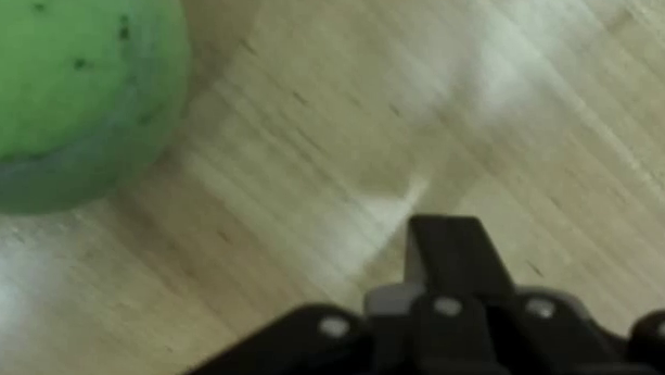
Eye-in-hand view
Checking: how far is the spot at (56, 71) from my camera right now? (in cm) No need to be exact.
Around 14cm
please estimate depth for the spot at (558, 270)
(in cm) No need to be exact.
Around 22cm
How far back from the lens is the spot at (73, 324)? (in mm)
Around 215mm
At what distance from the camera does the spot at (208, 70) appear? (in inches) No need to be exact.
Around 8in
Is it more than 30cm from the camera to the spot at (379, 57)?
No
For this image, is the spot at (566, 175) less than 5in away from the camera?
No
